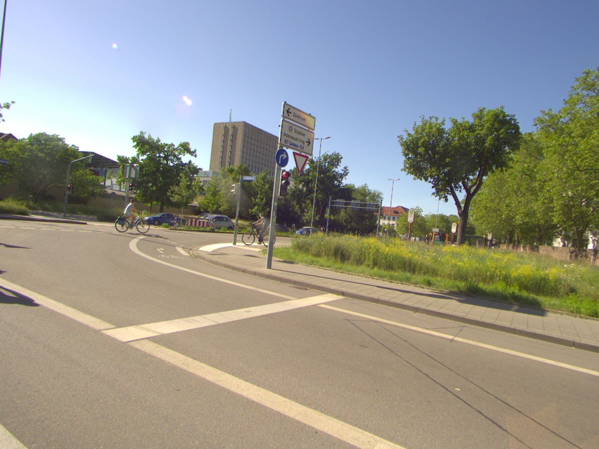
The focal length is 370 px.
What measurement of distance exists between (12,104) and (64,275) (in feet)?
215

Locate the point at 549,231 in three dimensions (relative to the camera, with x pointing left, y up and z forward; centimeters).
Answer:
(-4210, -115, 6077)

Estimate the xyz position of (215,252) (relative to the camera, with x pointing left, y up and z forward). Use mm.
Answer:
(3570, -1159, 15849)

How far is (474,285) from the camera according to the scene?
10.8m

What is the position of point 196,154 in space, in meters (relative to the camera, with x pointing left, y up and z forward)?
(15.53, 10.12, 56.69)

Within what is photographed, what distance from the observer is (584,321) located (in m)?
8.80

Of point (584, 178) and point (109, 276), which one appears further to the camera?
point (584, 178)

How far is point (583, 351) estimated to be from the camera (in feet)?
21.8

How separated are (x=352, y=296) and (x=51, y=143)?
142 ft

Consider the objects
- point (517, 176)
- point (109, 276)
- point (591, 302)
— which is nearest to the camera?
point (109, 276)

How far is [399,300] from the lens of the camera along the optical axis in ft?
30.0

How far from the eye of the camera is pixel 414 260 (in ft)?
44.0

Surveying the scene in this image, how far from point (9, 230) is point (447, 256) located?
1795 centimetres

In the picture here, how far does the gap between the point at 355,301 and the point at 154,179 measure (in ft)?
156

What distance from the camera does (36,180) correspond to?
43129mm

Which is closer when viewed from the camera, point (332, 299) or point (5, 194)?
point (332, 299)

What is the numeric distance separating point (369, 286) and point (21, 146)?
138 ft

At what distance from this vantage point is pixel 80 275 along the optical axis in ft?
26.4

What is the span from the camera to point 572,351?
6.58 metres

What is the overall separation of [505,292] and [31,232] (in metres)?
17.4

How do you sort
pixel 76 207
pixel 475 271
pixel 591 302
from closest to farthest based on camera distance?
pixel 591 302, pixel 475 271, pixel 76 207

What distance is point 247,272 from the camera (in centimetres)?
1156

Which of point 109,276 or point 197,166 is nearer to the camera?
point 109,276
